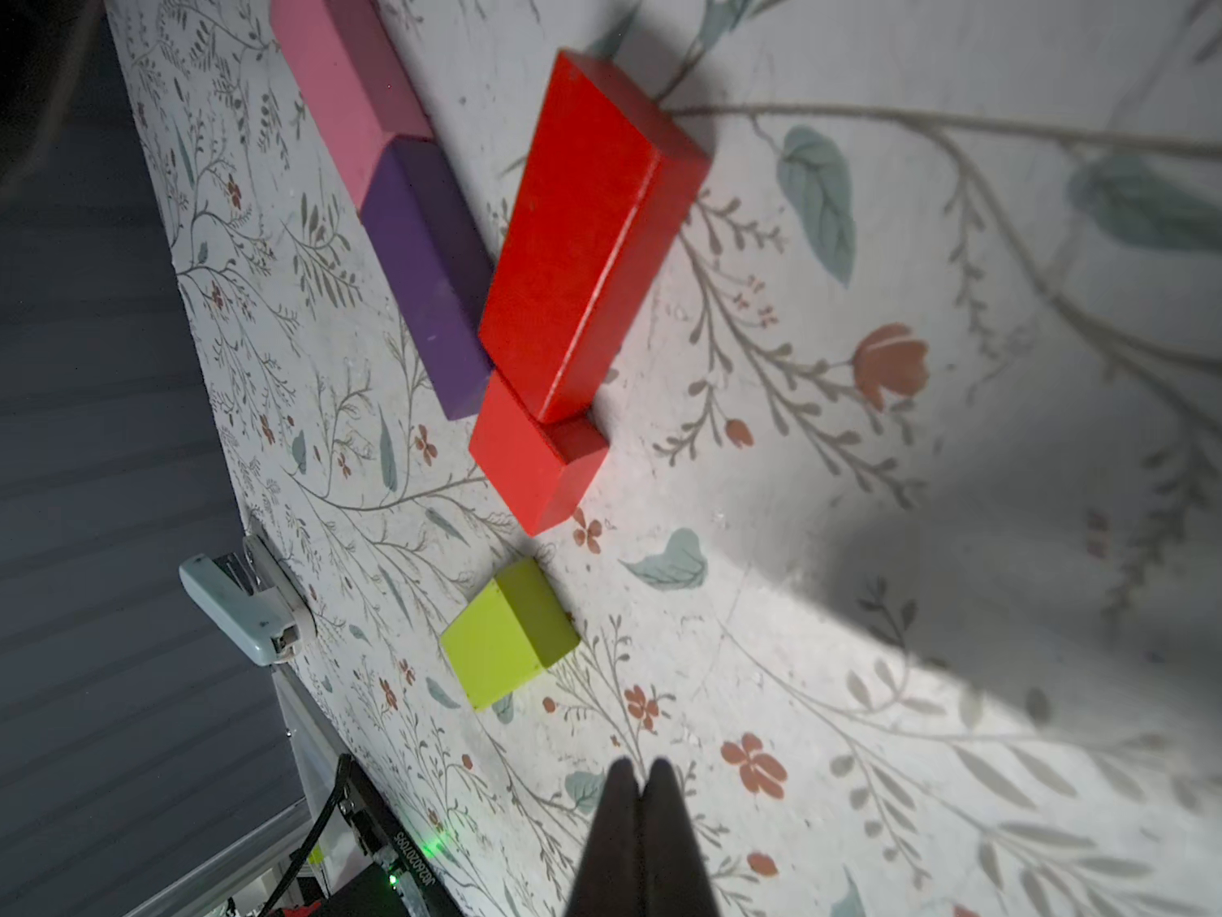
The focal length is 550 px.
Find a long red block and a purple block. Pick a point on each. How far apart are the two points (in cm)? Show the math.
Long red block: at (615, 167), depth ~ 9.1 cm
Purple block: at (420, 225), depth ~ 13.4 cm
Gap across the image ~ 5.1 cm
Depth gap = 13.4 - 9.1 = 4.3 cm
Straight-line distance = sqrt(gap across the image**2 + depth gap**2) = sqrt(5.1**2 + 4.3**2) = 6.7 cm
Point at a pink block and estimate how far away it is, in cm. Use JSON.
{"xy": [333, 38], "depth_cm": 13.6}
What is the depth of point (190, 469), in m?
0.454
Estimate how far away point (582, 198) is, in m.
0.098
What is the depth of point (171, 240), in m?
0.344
